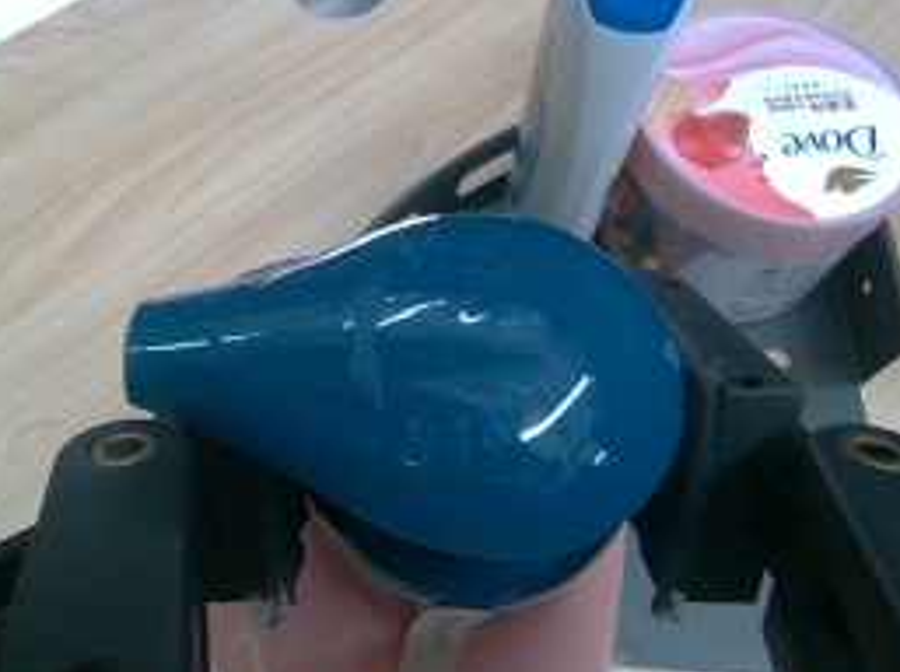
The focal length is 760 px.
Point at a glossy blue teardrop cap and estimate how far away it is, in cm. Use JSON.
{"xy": [439, 369], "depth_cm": 7.3}
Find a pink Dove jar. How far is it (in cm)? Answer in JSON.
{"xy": [775, 166], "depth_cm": 24.2}
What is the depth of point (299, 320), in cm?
7.6
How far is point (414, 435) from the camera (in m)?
0.07
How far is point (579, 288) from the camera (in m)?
0.08
